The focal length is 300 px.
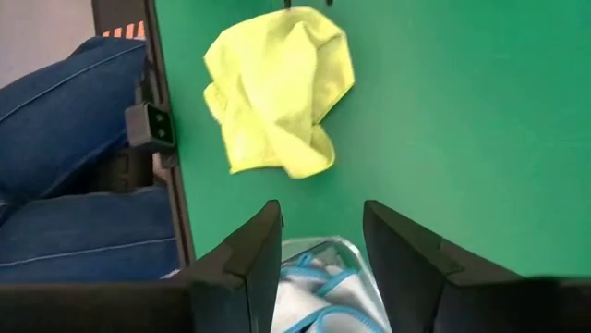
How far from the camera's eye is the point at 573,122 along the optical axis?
0.960 ft

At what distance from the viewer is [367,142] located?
0.324 meters

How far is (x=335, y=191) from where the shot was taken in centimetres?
32.3

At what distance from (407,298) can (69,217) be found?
0.560 meters

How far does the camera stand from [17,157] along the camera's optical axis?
1.611 ft

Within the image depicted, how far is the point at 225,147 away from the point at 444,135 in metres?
0.242

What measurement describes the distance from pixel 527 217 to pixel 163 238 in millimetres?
498

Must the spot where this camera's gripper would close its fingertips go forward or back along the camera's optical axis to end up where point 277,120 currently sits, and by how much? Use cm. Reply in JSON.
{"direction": "forward", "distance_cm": 15.5}

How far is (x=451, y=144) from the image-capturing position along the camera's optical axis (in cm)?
30.9

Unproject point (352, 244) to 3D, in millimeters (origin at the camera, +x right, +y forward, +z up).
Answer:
(62, 313, -82)

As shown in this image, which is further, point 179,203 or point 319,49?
point 179,203

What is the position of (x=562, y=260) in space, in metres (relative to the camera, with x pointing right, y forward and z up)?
(0.255, 0.280, -0.089)

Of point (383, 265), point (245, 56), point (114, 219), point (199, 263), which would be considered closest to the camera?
point (199, 263)

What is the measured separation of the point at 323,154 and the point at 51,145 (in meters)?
0.499

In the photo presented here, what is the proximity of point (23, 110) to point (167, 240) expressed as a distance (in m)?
0.320

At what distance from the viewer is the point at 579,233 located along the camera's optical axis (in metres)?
0.281

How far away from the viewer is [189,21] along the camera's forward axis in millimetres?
383

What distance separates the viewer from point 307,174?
26.4 cm

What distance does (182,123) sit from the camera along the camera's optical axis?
0.366 metres

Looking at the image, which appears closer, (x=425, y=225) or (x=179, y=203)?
(x=425, y=225)

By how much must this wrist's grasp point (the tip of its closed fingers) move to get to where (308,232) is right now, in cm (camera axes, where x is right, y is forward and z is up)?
(0.6, 21.3, -5.3)

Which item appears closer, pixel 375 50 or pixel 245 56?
pixel 245 56

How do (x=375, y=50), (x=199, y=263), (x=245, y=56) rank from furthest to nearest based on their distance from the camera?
(x=375, y=50) > (x=245, y=56) > (x=199, y=263)

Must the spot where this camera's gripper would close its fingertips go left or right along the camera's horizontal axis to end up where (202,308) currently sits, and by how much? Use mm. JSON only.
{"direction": "left", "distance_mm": 21}

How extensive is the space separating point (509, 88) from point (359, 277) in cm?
24.9

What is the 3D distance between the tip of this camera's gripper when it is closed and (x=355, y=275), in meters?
0.162

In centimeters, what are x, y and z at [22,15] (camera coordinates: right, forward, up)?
(-138.5, 151.6, 77.0)
